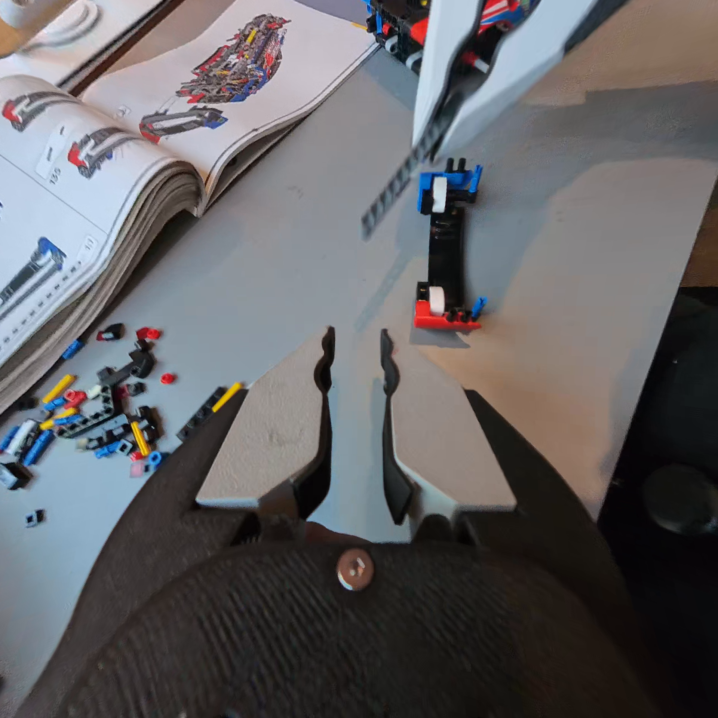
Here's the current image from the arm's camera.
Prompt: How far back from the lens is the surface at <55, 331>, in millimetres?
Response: roughly 214 mm

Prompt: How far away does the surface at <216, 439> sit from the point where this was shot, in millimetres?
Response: roughly 77 mm

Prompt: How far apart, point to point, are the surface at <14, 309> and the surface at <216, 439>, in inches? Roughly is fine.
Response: roughly 10 in

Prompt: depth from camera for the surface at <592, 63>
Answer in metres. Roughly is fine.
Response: roughly 0.26 m

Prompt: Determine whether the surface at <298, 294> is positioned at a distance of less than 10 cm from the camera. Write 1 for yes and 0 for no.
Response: 0

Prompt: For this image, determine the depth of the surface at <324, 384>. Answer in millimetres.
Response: roughly 108 mm

